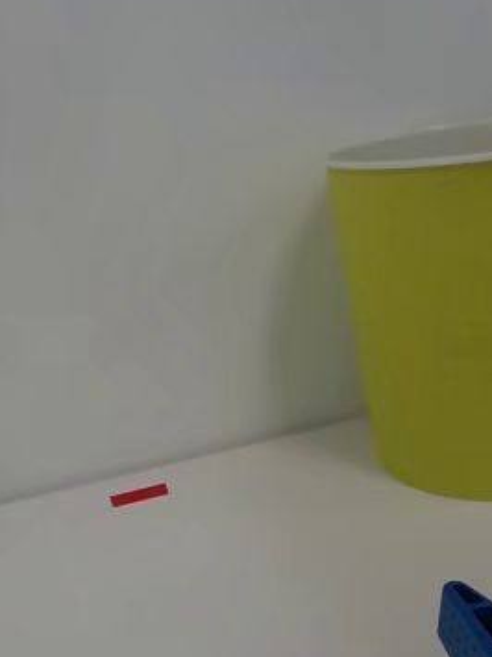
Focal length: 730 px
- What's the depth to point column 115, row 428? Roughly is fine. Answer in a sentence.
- Point column 115, row 428 sits about 59 centimeters away.
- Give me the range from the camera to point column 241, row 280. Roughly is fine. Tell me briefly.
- Approximately 59 centimeters.
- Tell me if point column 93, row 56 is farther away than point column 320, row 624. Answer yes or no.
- yes
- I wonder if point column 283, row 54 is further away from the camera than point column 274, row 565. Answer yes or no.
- yes
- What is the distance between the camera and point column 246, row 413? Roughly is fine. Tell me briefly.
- Somewhere near 62 centimeters.
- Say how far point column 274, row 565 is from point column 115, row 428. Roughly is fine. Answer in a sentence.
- It comes to 19 centimeters.
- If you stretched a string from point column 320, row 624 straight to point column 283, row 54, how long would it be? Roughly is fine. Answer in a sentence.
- I'd say 39 centimeters.
